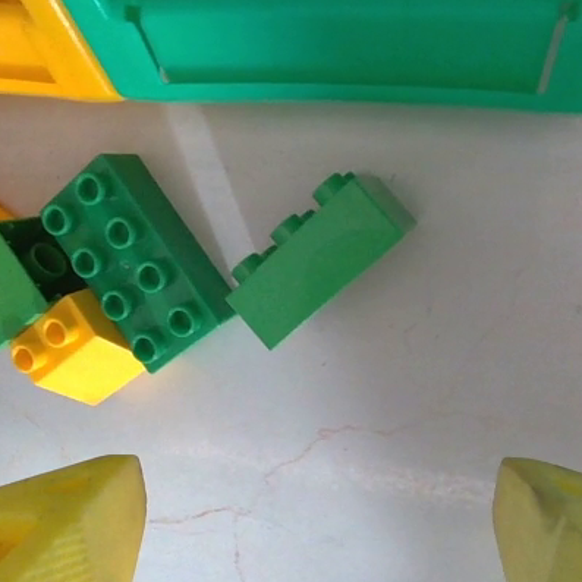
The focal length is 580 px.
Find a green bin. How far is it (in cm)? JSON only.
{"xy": [361, 50], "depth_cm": 12.7}
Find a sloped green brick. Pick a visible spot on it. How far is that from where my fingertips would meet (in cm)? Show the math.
Where the fingertips would meet: pixel (320, 484), depth ≈ 9.4 cm
Sloped green brick: pixel (324, 257), depth ≈ 14.6 cm
Forward = object depth - fingertip depth = 14.6 - 9.4 = 5.2 cm
Right of the fingertips ≈ 0.2 cm
Down from the fingertips ≈ -3.9 cm
Total distance = sqrt(forward^2 + right^2 + down^2) = sqrt(5.2^2 + 0.2^2 + (-3.9)^2) = 6.5 cm
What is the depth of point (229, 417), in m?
0.199
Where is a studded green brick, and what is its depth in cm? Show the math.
Location: (132, 257)
Opposite edges: (79, 173), (196, 342)
Span in pixels = sqrt((196 - 79)^2 + (342 - 173)^2) = 206 px
Actual span ≈ 6.1 cm
Distance = focal length * actual span / span in pixels = 580 * 6.1 / 206 = 17.2 cm
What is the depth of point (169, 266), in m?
0.172
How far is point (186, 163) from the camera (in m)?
0.186
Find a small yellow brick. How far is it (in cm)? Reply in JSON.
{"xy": [72, 345], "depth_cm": 17.6}
